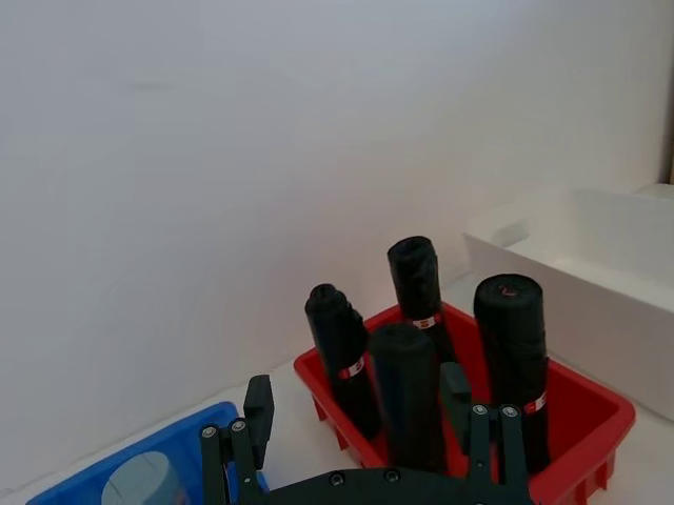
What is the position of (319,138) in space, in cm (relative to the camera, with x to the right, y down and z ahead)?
(-2.2, -12.4, 47.5)

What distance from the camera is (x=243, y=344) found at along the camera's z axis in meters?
0.500

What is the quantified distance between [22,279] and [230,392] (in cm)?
25.0

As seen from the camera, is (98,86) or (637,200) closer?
(98,86)

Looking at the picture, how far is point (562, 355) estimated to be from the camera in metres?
0.425

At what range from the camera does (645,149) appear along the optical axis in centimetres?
76.4

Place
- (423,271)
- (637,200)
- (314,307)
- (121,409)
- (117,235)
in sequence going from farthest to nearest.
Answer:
(637,200)
(121,409)
(117,235)
(423,271)
(314,307)

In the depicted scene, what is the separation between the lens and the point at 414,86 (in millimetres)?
513

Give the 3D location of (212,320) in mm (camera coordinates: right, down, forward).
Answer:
(-144, 84, 473)

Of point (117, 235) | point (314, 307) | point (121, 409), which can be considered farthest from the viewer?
point (121, 409)

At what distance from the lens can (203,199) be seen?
43.4cm

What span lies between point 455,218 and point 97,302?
461 millimetres

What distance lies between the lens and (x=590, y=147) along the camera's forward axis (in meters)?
0.693

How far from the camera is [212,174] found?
0.432 m

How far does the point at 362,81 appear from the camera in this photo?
480 millimetres

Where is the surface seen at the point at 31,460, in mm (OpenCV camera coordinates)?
(-315, 219, 421)

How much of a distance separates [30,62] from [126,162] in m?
0.105

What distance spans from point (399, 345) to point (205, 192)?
0.908 feet

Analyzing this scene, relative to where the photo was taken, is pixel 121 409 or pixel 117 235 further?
pixel 121 409

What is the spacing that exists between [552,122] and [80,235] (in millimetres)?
651

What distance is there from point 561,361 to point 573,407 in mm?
114

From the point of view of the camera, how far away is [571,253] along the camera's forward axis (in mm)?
584

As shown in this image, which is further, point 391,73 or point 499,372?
point 391,73
